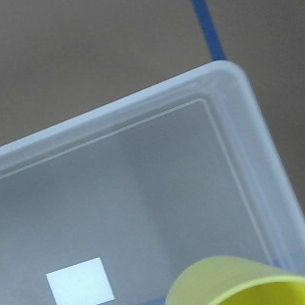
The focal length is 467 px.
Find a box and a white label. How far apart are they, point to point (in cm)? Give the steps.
Box: at (14, 237), depth ≈ 36.9 cm
White label: at (81, 285), depth ≈ 36.7 cm
Offset across the image ≈ 6.5 cm
Depth offset = 36.9 − 36.7 = 0.2 cm
Distance = √(offset across the image² + depth offset²) = √(6.5² + 0.2²) = 6.5 cm
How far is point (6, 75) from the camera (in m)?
0.36
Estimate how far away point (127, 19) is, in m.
0.36
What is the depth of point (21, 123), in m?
0.36
